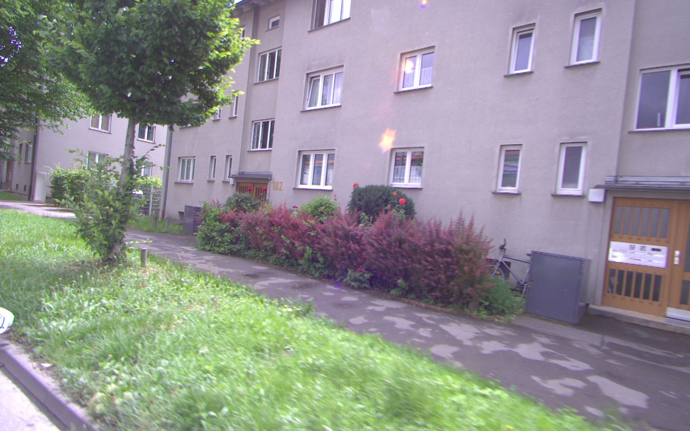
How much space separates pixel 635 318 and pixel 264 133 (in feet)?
44.4

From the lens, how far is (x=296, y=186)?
1230 centimetres

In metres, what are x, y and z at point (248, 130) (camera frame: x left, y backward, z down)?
(4.01, -14.44, -3.70)

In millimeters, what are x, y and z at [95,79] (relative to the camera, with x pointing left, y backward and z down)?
(3272, -4622, -1823)

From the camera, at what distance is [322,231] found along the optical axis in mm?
7755

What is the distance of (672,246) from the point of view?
633cm

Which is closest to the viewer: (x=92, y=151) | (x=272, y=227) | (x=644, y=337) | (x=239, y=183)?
(x=644, y=337)

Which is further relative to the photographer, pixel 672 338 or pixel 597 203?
pixel 597 203

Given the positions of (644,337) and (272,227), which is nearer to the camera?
(644,337)

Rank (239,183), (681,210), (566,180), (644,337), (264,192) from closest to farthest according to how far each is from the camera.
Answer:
(644,337), (681,210), (566,180), (264,192), (239,183)

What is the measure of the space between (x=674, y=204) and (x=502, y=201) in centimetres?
287

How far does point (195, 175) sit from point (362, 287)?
12407 millimetres

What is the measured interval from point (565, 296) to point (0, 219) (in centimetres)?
1352

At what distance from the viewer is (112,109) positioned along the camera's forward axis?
194 inches

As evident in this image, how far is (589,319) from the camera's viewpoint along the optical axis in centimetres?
619

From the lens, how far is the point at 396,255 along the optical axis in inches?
253

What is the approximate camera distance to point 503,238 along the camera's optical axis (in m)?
8.02

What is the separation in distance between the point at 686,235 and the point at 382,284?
5.41 metres

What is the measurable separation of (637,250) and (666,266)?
1.64ft

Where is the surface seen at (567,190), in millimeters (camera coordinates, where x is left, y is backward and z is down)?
(-4625, -7403, -687)

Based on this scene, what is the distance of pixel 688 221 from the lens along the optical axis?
20.5ft

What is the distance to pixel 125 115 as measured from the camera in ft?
16.4

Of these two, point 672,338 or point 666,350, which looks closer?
point 666,350
